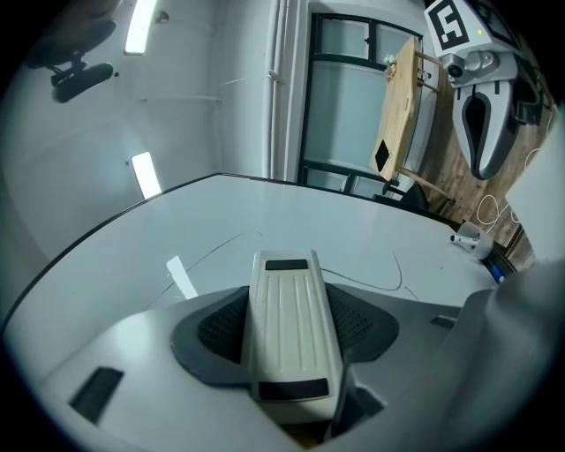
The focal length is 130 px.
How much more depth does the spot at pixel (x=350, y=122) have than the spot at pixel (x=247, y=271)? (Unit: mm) 1451 millimetres
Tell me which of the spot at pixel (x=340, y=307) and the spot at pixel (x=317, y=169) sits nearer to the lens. The spot at pixel (x=340, y=307)
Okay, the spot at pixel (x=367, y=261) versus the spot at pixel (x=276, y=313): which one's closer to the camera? The spot at pixel (x=276, y=313)
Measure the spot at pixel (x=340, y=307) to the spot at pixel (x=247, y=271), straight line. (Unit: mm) 94 millimetres
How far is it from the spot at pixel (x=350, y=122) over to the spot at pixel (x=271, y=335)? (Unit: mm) 2403 millimetres
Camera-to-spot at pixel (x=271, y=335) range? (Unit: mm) 61 millimetres
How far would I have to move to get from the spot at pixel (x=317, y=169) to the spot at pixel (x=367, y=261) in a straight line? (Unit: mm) 2312 millimetres
